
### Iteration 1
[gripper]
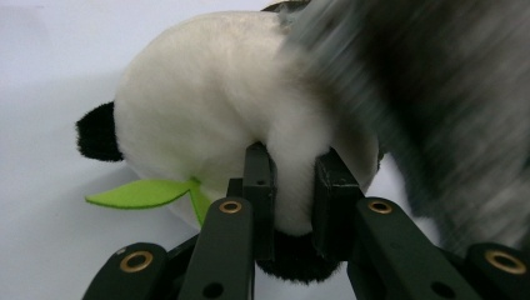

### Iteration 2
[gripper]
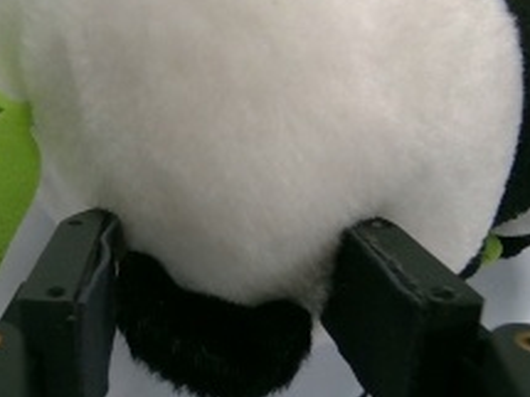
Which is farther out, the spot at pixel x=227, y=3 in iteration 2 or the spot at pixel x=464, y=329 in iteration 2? the spot at pixel x=227, y=3 in iteration 2
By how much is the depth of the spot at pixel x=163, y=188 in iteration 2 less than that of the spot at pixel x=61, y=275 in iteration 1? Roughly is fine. 0.04 metres
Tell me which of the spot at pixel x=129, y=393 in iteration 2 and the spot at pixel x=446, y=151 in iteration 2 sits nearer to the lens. the spot at pixel x=446, y=151 in iteration 2
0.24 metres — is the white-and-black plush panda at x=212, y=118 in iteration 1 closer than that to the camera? yep
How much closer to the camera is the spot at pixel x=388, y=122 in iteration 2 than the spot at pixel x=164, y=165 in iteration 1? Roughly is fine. 0.02 metres
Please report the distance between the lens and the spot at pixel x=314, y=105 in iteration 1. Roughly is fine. 0.09 metres
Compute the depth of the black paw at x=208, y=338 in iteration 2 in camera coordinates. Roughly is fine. 0.11 metres
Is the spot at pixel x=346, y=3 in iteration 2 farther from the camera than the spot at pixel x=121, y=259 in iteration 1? yep
